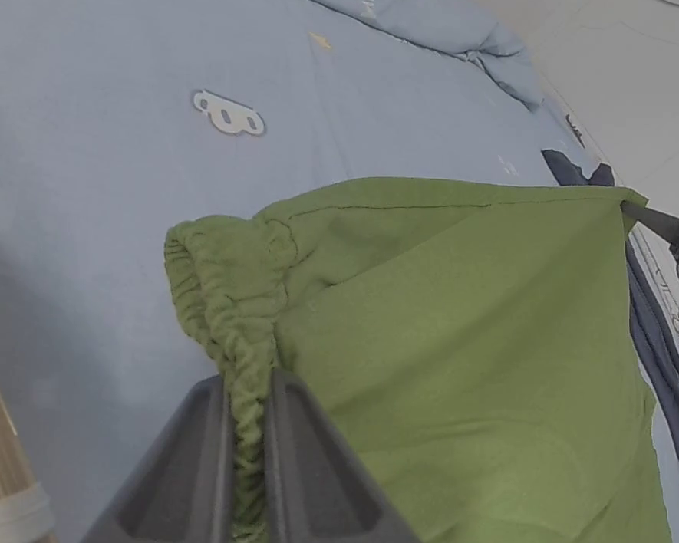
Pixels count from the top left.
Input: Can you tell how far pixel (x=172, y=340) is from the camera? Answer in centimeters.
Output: 14.6 centimeters
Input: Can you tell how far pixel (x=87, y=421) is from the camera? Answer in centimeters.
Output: 11.5 centimeters
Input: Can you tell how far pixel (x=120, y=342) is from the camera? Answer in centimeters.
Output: 13.3 centimeters
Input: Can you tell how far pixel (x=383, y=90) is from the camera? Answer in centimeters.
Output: 38.4 centimeters
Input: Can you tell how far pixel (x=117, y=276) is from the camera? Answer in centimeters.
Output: 14.1 centimeters
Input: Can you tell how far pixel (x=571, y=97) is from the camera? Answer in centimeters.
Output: 108.3 centimeters
